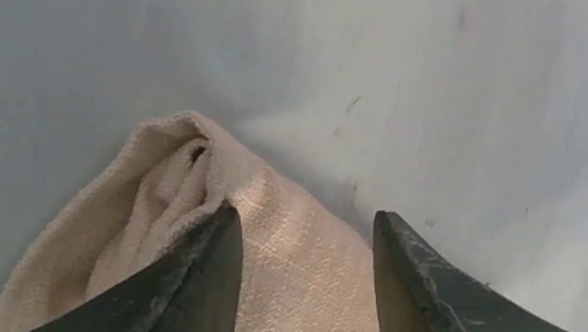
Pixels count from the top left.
**Question:** In terms of distance to the camera, which is greater: pixel 418,75 or pixel 497,215?
**Answer:** pixel 497,215

**Question:** Tell me the distance from the viewpoint to pixel 27,86.
**Answer:** 11.7 centimeters

**Question:** In this picture, how far from the camera is pixel 169,328?
**Answer:** 8.7 centimeters

**Question:** From this vantage point, how far off is pixel 566,218?
**Answer:** 35.4 centimeters

